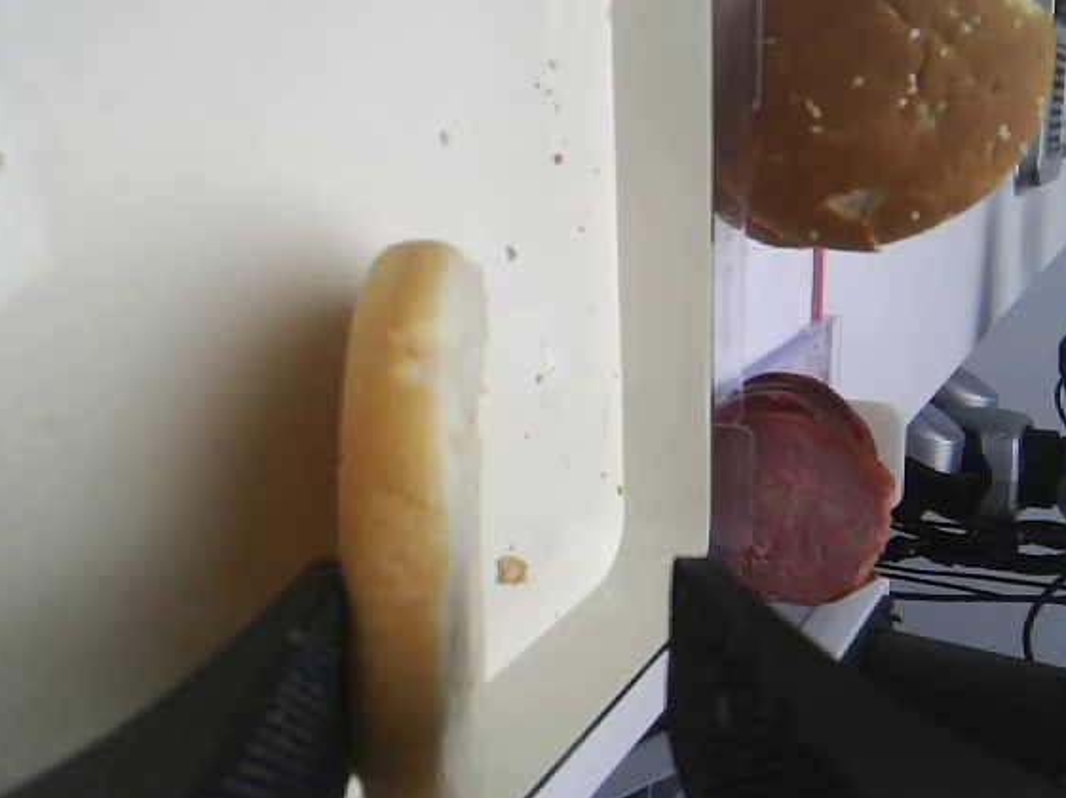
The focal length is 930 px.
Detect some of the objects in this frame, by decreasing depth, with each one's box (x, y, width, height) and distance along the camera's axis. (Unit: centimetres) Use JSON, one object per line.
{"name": "white tray", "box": [773, 399, 133, 258], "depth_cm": 44.8}
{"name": "red salami slice", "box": [713, 376, 180, 230], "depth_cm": 27.4}

